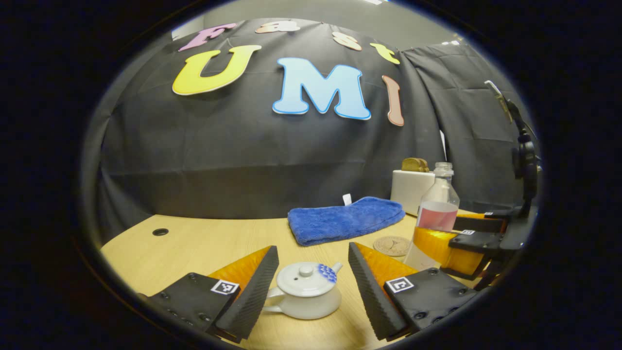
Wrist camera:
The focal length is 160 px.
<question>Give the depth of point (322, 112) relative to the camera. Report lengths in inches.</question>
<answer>20.0</answer>
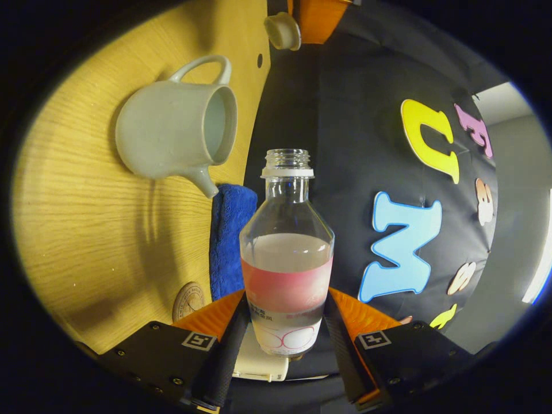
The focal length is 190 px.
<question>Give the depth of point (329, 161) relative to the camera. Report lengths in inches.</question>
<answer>18.1</answer>
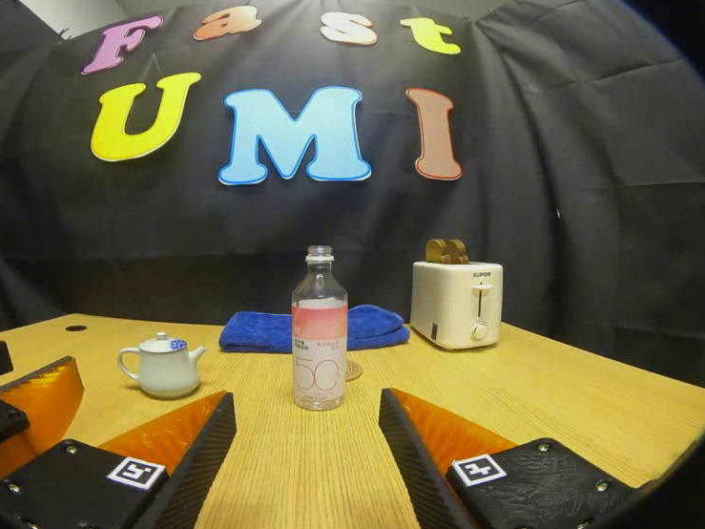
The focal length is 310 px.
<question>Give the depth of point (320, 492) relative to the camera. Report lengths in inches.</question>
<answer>6.5</answer>
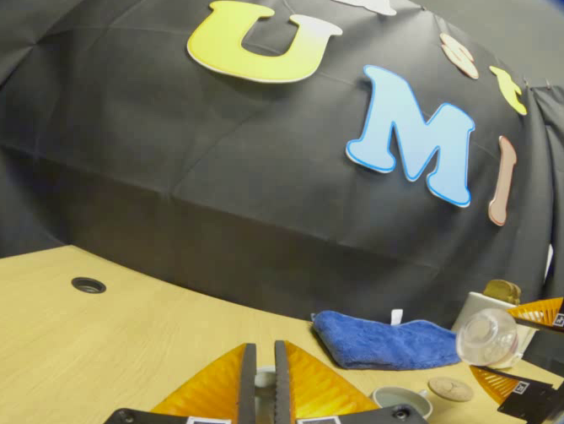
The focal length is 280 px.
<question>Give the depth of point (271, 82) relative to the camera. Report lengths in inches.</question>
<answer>20.4</answer>
